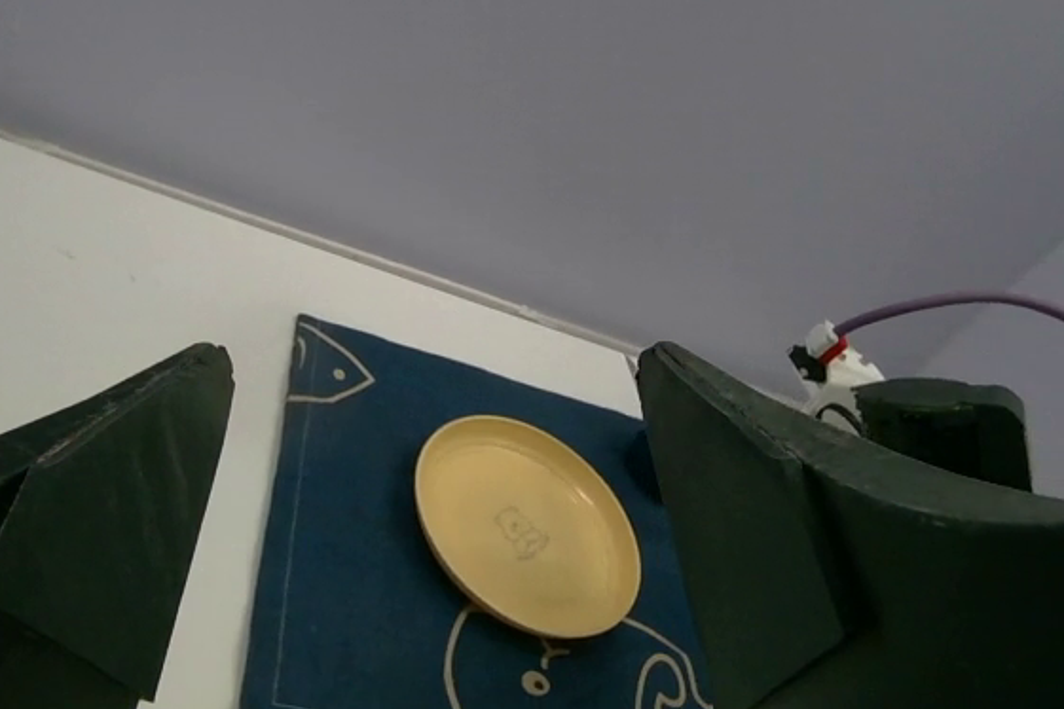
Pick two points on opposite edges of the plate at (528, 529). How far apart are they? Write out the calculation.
Actual span ≈ 19.9 cm
Edges: (433, 435), (619, 621)
Apparent span = sqrt((619 - 433)^2 + (621 - 435)^2) = 263 px
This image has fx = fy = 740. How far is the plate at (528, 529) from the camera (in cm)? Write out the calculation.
Distance = focal length * actual span / apparent span = 740 * 19.9 / 263 = 56.0 cm
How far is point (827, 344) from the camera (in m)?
0.45
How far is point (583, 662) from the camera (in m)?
0.53
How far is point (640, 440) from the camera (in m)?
0.76
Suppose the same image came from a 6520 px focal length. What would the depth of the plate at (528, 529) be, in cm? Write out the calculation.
Distance = focal length * actual span / apparent span = 6520 * 19.9 / 263 = 493.3 cm
